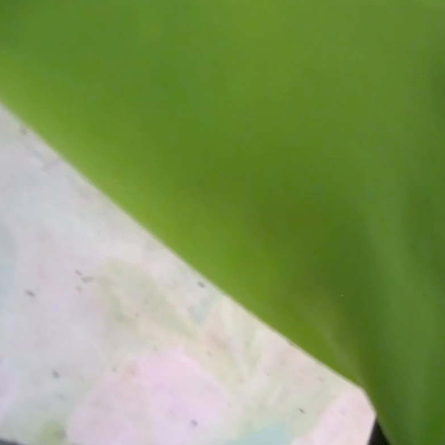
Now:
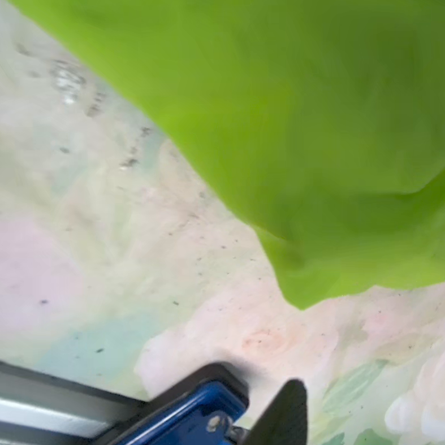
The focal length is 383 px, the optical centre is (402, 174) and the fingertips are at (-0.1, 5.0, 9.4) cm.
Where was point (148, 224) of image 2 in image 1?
[272, 338]
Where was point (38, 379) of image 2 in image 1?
out of view
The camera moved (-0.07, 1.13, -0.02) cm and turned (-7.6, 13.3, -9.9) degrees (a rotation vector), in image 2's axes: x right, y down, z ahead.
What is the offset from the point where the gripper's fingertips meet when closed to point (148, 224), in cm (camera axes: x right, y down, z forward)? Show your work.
In image 1: (272, 338)
Lens distortion: small, but non-square pixels can throw off triangulation
Depth by eye: about 14.0 cm
Right of the camera = (x - centre x) * depth / focal length = (148 - 402) * 14.0 / 383 = -9.3 cm
Down from the camera = (y - centre y) * depth / focal length = (224 - 174) * 14.0 / 383 = 1.8 cm
From the fingertips = (right, down, depth) - fingertips = (-9.3, 1.8, 14.0) - (-0.1, 5.0, 9.4) = (-9.2, -3.2, 4.6) cm
If I closed now, would that point be between the fingertips? no
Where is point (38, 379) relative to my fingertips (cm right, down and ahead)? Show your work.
In image 1: out of view, so can't triangulate
Depth by eye: about 14.3 cm
Right of the camera: about -13.7 cm
Down from the camera: about 7.1 cm
From the fingertips = (right, down, depth) - fingertips = (-13.7, 7.1, 14.3) - (-0.1, 5.0, 9.4) = (-13.6, 2.1, 4.9) cm
If I closed now, would that point be between the fingertips? no
